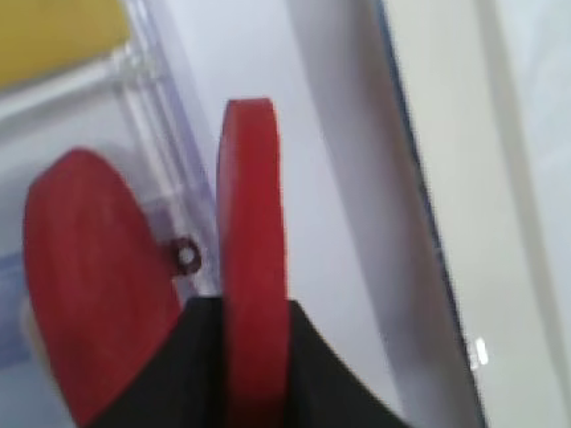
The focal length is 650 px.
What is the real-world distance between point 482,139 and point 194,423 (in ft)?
0.466

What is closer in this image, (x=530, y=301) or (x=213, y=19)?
(x=213, y=19)

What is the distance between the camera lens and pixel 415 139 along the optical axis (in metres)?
0.192

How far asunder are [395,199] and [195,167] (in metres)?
0.062

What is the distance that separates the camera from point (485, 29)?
184mm

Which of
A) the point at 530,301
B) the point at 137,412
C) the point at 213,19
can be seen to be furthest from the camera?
the point at 530,301

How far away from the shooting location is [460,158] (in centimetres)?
19.4

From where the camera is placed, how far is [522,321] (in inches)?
8.32

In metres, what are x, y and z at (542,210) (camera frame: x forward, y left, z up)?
(0.201, -0.076, 0.001)

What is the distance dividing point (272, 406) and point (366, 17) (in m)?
0.128

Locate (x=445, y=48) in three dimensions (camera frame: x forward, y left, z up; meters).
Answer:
(0.184, -0.045, 0.046)

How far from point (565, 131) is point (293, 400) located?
14.2 centimetres

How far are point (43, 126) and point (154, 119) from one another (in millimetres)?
34

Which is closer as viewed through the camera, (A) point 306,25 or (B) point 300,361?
(B) point 300,361

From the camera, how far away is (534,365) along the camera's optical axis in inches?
8.51

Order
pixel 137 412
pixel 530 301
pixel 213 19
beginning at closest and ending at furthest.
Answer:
pixel 137 412
pixel 213 19
pixel 530 301

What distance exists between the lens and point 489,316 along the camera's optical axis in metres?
0.210

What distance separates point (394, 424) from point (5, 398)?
0.597 feet

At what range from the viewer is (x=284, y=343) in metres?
0.088

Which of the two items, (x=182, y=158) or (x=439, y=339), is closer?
(x=182, y=158)

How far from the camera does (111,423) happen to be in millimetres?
75

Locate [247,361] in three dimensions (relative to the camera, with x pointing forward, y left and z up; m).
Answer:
(0.088, 0.005, -0.020)

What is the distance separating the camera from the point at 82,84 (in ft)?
0.617
